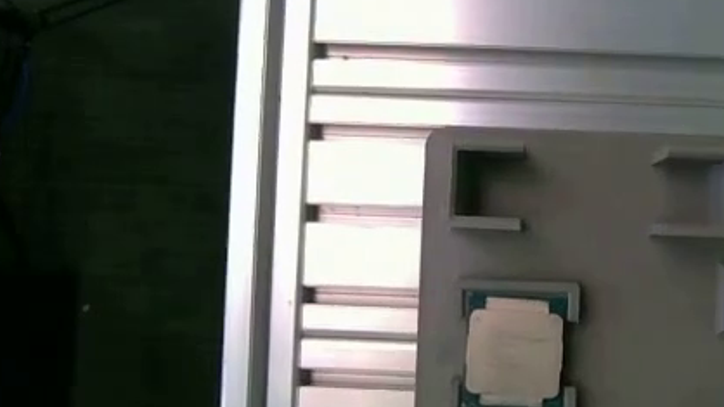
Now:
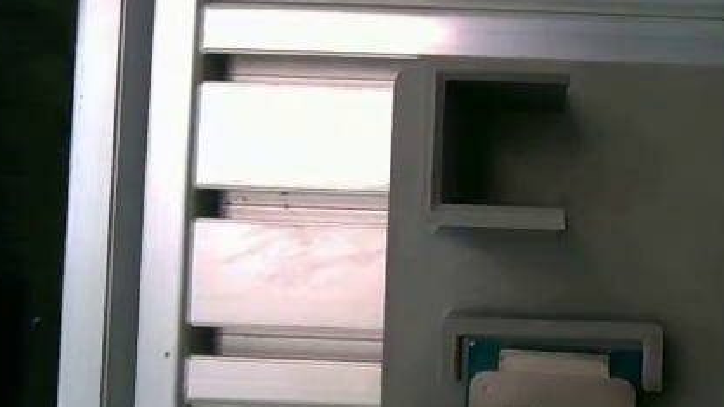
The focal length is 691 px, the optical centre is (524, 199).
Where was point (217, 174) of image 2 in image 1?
[318, 196]
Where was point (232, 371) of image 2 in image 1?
[329, 313]
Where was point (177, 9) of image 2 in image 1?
[294, 97]
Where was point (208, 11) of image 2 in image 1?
[313, 98]
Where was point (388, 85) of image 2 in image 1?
[421, 142]
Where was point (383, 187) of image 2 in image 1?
[417, 204]
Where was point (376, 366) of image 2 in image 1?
[413, 308]
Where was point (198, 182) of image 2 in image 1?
[307, 201]
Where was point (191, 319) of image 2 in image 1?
[304, 282]
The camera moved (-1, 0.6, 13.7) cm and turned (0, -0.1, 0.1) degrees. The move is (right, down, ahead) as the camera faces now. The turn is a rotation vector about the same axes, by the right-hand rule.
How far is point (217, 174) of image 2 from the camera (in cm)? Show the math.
Same point in image 1: (318, 196)
Lens distortion: small
Corrected for the turn = (318, 196) rotated by (0, 0.1, -0.1) degrees = (319, 196)
Shift in x = 319 - 217 = 102 px
Pixels from centre = 319 - 524 = -205 px
Depth = (focal length · move right - pixels from centre · move ahead) / shift = (691 · (-1) - (-205) · 13.7) / 102 = (-691 - (-2808.5)) / 102 = 2117.5 / 102 = 20.8 cm
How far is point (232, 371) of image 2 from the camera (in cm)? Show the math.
Same point in image 1: (329, 313)
Lens distortion: small
Corrected for the turn = (329, 313) rotated by (0, 0.1, -0.1) degrees = (331, 313)
Shift in x = 331 - 232 = 99 px
Pixels from centre = 331 - 524 = -193 px
Depth = (focal length · move right - pixels from centre · move ahead) / shift = (691 · (-1) - (-193) · 13.7) / 99 = (-691 - (-2644.1)) / 99 = 1953.1 / 99 = 19.7 cm
